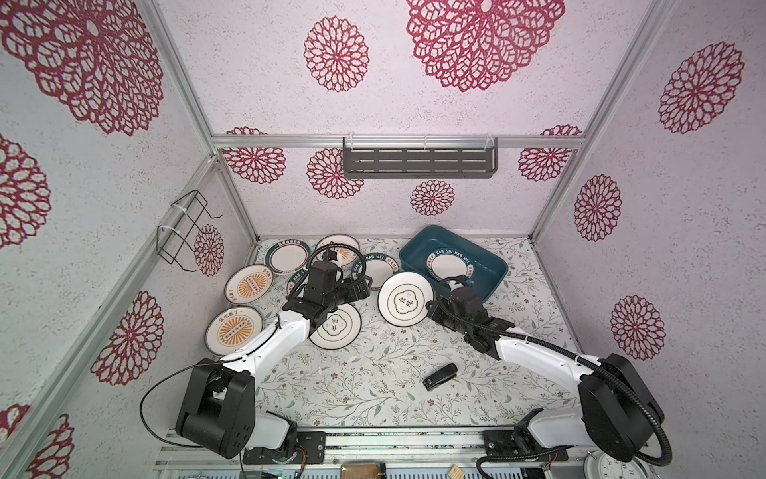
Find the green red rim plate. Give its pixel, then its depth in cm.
(284, 257), 117.0 cm
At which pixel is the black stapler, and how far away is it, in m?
(452, 369), 0.849 m
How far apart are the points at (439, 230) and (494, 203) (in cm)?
24.2
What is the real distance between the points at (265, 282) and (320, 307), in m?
0.530
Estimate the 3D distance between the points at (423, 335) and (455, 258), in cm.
35.6
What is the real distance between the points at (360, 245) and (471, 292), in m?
0.629
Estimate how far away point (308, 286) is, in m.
0.668
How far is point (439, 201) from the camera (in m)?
1.177
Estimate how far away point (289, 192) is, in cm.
111.7
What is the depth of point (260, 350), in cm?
49.6
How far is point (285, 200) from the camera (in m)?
1.145
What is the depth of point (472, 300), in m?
0.662
